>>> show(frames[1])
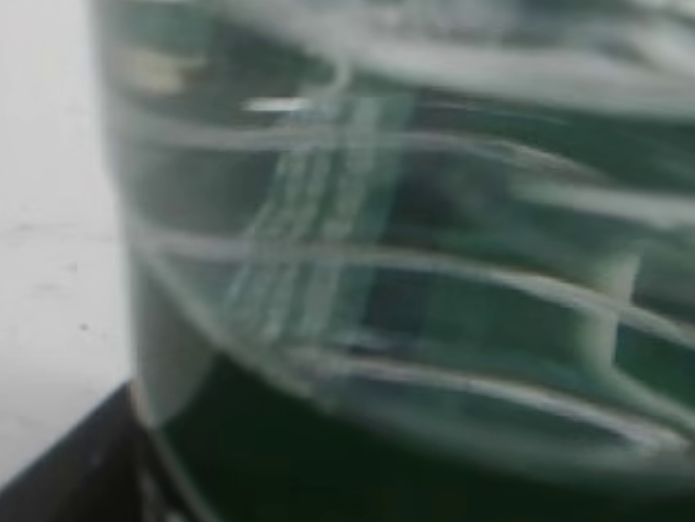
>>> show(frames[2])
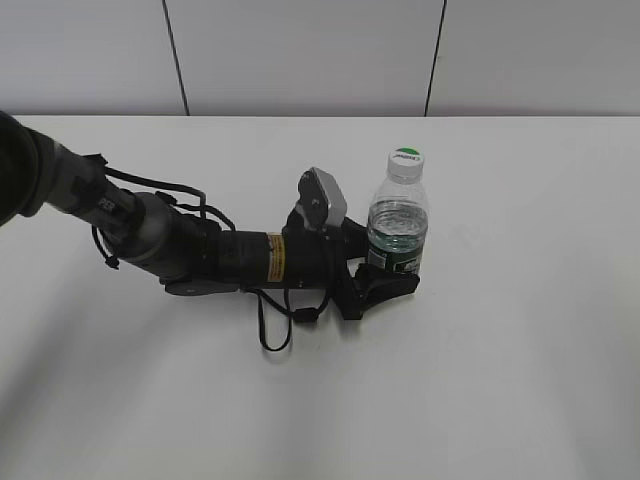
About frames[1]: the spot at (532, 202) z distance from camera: 20 centimetres
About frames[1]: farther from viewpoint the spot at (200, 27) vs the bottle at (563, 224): the spot at (200, 27)
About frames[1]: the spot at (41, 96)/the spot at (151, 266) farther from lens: the spot at (41, 96)
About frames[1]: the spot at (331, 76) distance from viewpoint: 23 centimetres
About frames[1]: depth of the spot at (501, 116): 22 centimetres
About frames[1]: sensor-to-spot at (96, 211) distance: 20 centimetres
